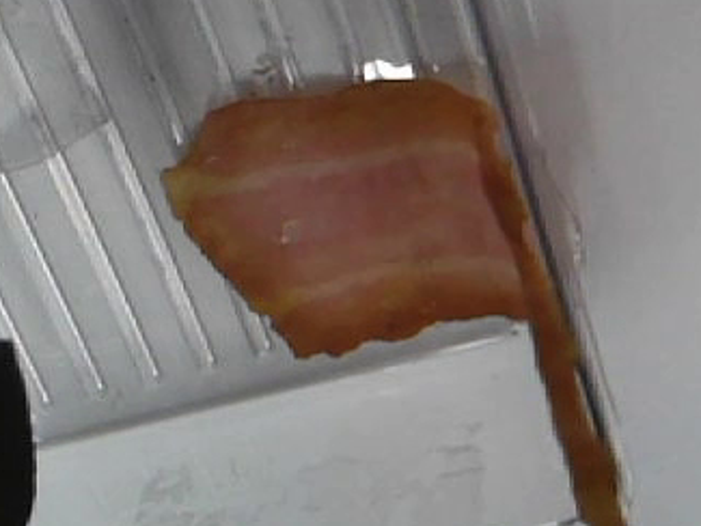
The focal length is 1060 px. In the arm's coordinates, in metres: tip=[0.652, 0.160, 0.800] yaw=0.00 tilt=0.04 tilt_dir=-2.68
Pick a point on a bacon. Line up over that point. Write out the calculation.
Bacon: at (359, 220)
Going straight down, the gripper lands at: (455, 179)
Gap right in the image ≈ -0.017 m
Gap up in the image ≈ -0.008 m
Image right, in the arm's axes = (cos(yaw), sin(yaw)) = (cos(0.00), sin(0.00)) = (1.000, 0.000)
Image up, in the arm's axes = (-sin(yaw), cos(yaw)) = (0.000, 1.000)
Move = gap right × image right + gap up × image up = -0.017 × (1.000, 0.000) + (-0.008) × (0.000, 1.000) = (-0.017, -0.008) m
New position = tip + move = (0.652, 0.160) + (-0.017, -0.008) = (0.635, 0.152) m
Length of the move = √((-0.017)² + (-0.008)²) = 0.019 m
Already lined up (within 0.02 m)? 0.019 < 0.02, so yes
